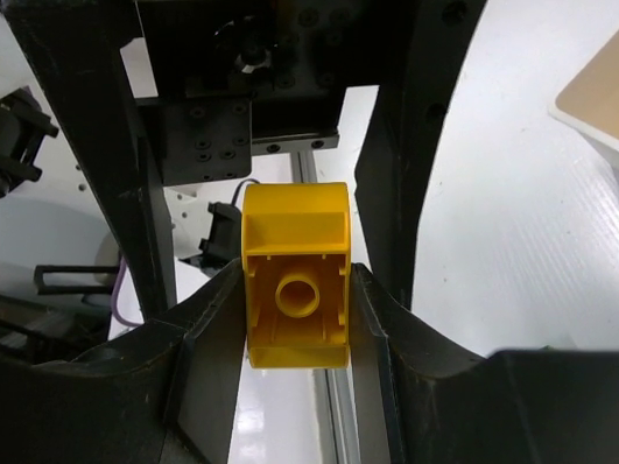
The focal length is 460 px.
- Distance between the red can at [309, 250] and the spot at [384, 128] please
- not in this picture
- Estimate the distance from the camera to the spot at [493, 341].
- 397 millimetres
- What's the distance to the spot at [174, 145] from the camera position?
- 172 millimetres
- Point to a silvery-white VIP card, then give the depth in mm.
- can't see any silvery-white VIP card
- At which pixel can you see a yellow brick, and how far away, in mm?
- [295, 244], 134 millimetres
